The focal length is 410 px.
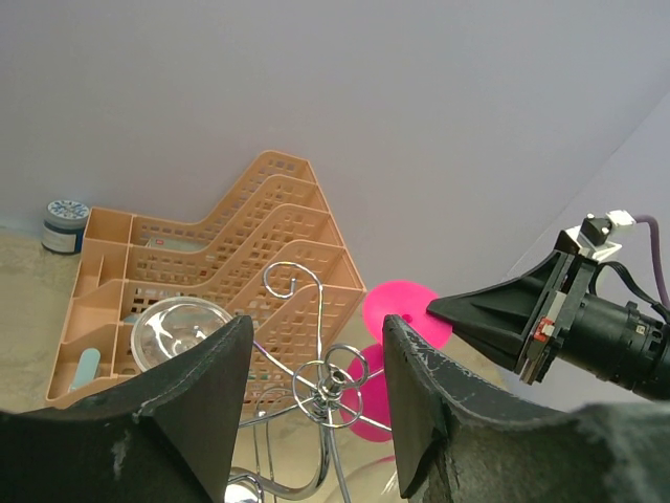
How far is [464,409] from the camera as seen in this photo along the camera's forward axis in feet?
0.216

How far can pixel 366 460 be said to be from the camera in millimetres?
636

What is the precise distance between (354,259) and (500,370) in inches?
17.63

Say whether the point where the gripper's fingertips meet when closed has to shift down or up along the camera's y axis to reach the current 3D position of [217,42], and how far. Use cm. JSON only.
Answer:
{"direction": "up", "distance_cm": 33.2}

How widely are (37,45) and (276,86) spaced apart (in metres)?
0.322

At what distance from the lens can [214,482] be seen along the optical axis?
0.099m

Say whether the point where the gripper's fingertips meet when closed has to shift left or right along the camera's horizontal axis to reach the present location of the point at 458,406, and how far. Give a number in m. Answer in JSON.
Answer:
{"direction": "right", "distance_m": 0.028}

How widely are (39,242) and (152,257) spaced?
196mm

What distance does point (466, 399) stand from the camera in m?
0.073

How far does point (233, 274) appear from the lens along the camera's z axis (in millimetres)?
631

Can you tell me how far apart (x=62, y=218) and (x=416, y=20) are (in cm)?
63.9

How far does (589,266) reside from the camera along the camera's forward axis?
12.15 inches

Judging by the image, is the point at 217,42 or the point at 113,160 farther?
the point at 113,160

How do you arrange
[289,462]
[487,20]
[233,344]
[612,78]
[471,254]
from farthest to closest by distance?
[471,254]
[612,78]
[487,20]
[289,462]
[233,344]

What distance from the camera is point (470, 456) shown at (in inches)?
2.13

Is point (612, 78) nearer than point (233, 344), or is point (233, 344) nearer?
point (233, 344)

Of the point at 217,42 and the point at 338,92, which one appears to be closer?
the point at 217,42

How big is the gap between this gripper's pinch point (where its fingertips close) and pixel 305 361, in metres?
0.434

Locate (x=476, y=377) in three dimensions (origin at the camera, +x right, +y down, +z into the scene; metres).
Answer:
(0.030, 0.027, 0.089)

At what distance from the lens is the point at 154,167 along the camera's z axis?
0.678 m

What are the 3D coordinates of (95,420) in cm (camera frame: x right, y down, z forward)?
(-3.1, 2.1, 5.2)

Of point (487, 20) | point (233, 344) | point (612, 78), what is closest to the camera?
point (233, 344)

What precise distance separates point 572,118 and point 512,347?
27.05 inches

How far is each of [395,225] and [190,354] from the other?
79.4 cm

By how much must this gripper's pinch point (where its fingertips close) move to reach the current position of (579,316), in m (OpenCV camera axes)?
(0.182, 0.020, 0.145)

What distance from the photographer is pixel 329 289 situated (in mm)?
476

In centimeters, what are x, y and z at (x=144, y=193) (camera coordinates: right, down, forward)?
(-34.0, -10.7, 70.4)
